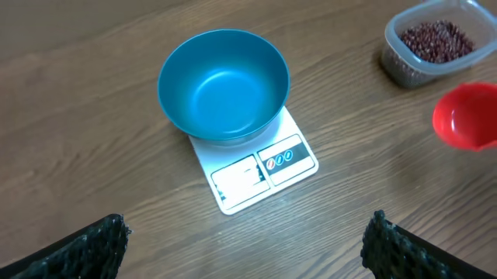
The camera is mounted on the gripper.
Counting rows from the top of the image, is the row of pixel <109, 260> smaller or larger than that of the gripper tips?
Larger
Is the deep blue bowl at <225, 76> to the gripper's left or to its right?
Left
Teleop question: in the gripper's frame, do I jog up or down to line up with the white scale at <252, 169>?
Down
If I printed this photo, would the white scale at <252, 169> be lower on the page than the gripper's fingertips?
No
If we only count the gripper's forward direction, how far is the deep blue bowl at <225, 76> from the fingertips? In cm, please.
32.3 cm
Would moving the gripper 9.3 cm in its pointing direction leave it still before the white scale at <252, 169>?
Yes
